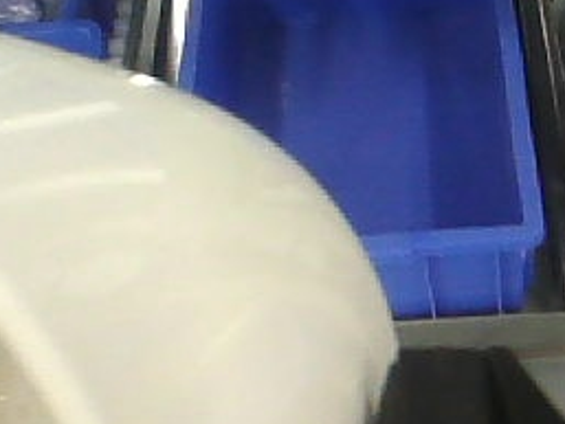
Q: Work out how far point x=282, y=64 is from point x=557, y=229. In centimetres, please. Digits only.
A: 41
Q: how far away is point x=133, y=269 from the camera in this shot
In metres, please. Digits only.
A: 0.09
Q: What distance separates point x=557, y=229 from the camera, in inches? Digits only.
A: 42
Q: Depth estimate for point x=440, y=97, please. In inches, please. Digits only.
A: 48
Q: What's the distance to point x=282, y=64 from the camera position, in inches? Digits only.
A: 51
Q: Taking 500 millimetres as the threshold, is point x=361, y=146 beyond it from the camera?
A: Yes.
